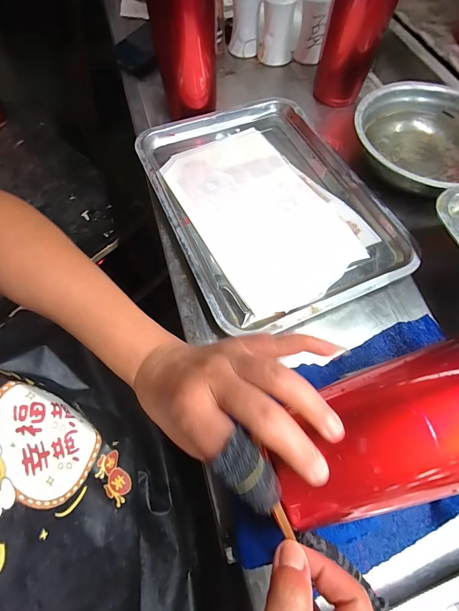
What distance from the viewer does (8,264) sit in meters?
0.233

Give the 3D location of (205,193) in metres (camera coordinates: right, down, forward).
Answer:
(-0.033, -0.153, 0.406)

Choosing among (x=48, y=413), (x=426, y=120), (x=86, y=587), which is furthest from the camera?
(x=426, y=120)

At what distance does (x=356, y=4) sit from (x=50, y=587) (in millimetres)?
666

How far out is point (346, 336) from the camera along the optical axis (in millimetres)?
327

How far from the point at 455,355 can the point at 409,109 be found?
415mm

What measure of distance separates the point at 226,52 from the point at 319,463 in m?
0.721

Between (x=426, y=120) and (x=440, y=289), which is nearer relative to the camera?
(x=440, y=289)

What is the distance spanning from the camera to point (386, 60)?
581mm

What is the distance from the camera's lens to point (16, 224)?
24.4 centimetres

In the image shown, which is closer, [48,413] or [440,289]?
[48,413]

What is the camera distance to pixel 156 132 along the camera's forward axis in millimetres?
422

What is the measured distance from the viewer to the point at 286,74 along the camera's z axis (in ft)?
1.820

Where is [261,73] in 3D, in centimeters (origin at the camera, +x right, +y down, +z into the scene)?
(5.9, -43.3, 55.6)

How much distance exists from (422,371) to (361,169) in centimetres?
31.8

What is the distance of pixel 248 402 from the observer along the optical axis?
0.162 m

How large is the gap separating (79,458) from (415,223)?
45.6cm

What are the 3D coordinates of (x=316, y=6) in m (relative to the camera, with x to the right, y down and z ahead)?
(0.140, -0.483, 0.481)

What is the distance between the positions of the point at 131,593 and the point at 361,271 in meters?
0.357

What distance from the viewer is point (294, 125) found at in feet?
1.499

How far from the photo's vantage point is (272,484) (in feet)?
0.532

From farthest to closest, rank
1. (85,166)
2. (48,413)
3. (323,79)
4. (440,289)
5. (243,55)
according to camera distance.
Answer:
(85,166) > (243,55) > (323,79) > (440,289) > (48,413)

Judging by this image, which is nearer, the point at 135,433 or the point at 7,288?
the point at 7,288
